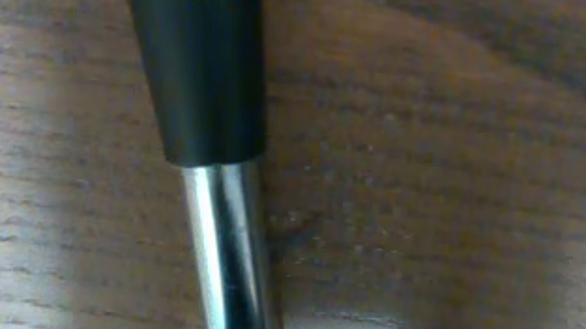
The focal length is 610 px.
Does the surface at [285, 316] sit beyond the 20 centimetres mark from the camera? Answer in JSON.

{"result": false}

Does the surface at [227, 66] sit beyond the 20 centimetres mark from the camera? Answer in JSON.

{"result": false}

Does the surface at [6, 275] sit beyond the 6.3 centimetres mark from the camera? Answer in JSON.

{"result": true}

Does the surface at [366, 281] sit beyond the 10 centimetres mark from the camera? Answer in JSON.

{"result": false}

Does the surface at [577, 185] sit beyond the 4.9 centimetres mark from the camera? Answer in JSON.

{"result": true}

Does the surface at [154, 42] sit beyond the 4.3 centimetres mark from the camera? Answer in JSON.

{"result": true}

